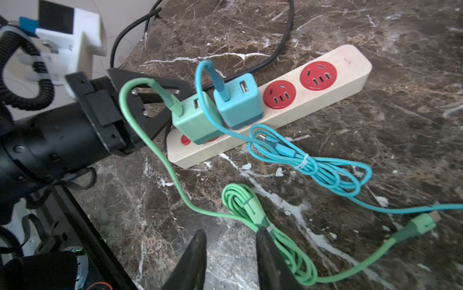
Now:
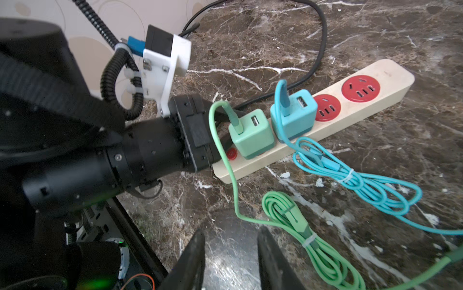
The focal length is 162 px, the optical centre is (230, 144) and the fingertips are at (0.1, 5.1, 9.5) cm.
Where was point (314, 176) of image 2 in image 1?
[275, 166]
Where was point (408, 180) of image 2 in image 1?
[361, 162]
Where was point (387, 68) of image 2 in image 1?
[348, 54]
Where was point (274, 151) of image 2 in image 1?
[226, 137]
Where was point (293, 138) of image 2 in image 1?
[245, 124]
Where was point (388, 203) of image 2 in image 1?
[341, 185]
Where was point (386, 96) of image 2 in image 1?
[342, 85]
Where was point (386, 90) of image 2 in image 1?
[343, 78]
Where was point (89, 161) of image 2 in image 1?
out of view
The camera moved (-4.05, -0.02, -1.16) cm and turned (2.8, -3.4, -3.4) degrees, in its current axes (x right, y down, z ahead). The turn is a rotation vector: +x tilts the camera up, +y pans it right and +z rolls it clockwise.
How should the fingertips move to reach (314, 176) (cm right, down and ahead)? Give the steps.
Same point in image 1: (275, 166)
Lens distortion: small
Without the rotation = (275, 166) rotated by (-2.8, 3.4, 3.4) degrees = (284, 178)
Disparity in x = 284 − 314 = -30 px
Pixels from centre = 284 − 230 = 54 px
Depth = (focal length × move right − pixels from centre × move ahead) ÷ disparity = (162 × (-4.05) − 54 × (-1.16)) ÷ (-30) = (-656.1 − (-62.64)) ÷ (-30) = -593.46 ÷ (-30) = 19.8 cm
Right of the camera ≈ 10.3 cm
Down from the camera ≈ 3.7 cm
From the fingertips = (right, down, depth) − fingertips = (10.3, 3.7, 19.8) − (0.1, 5.1, 9.5) = (10.2, -1.4, 10.3) cm
Is that point where the fingertips would close? no
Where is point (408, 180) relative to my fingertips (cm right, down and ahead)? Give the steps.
Same point in image 1: (361, 162)
Lens distortion: small
Without the rotation = (361, 162) rotated by (-2.8, 3.4, 3.4) degrees = (377, 180)
Disparity in x = 377 − 408 = -31 px
Pixels from centre = 377 − 230 = 147 px
Depth = (focal length × move right − pixels from centre × move ahead) ÷ disparity = (162 × (-4.05) − 147 × (-1.16)) ÷ (-31) = (-656.1 − (-170.52)) ÷ (-31) = -485.58 ÷ (-31) = 15.7 cm
Right of the camera ≈ 17.3 cm
Down from the camera ≈ 3.3 cm
From the fingertips = (right, down, depth) − fingertips = (17.3, 3.3, 15.7) − (0.1, 5.1, 9.5) = (17.2, -1.8, 6.2) cm
Is that point where the fingertips would close? no
